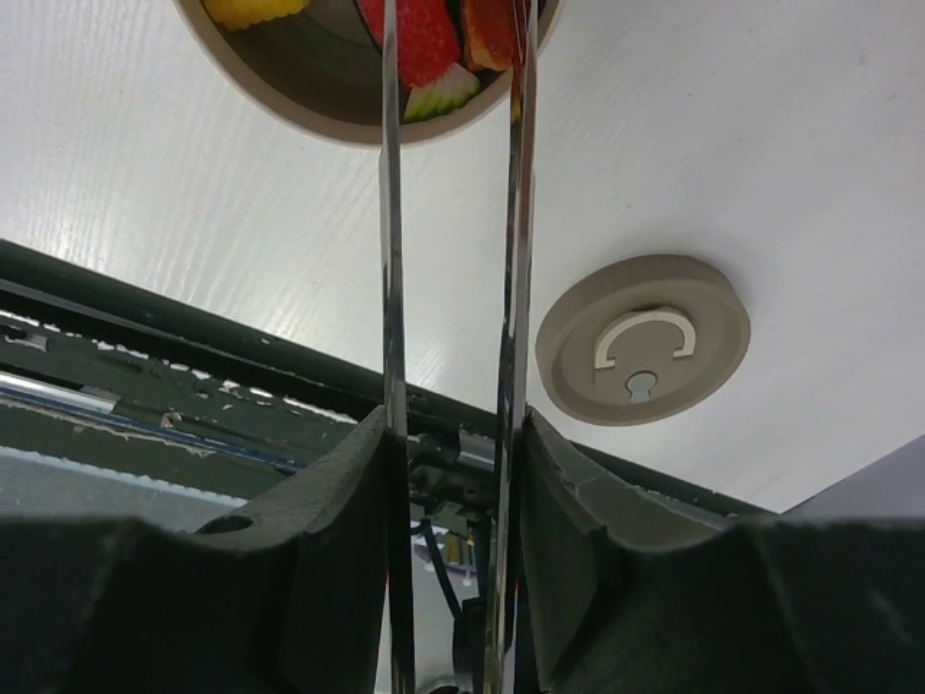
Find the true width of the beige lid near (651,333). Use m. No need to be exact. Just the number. 0.11
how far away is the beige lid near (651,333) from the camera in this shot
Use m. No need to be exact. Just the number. 0.30
